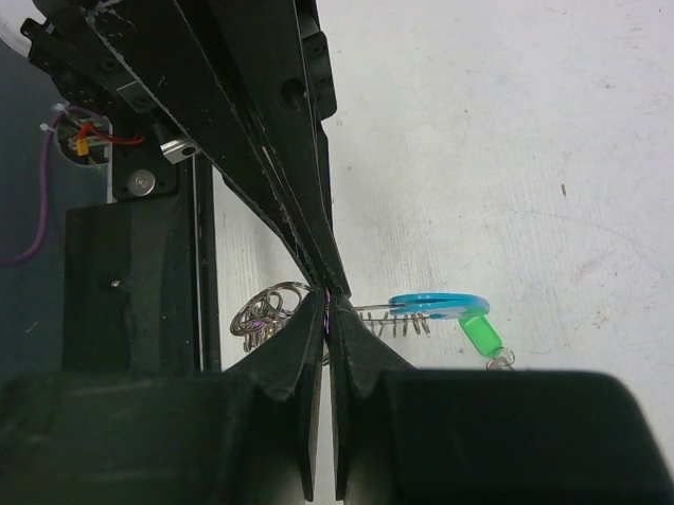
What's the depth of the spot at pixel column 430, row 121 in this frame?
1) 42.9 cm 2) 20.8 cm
1) 42.9 cm
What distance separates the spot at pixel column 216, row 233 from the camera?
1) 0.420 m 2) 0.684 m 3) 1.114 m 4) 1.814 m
1) 0.420 m
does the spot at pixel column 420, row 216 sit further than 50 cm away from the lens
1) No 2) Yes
1) No
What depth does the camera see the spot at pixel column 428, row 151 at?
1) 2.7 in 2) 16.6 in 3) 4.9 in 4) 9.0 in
2) 16.6 in
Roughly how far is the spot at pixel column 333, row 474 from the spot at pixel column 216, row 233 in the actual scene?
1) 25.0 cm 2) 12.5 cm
1) 25.0 cm
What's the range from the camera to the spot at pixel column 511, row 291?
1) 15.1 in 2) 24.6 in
1) 15.1 in
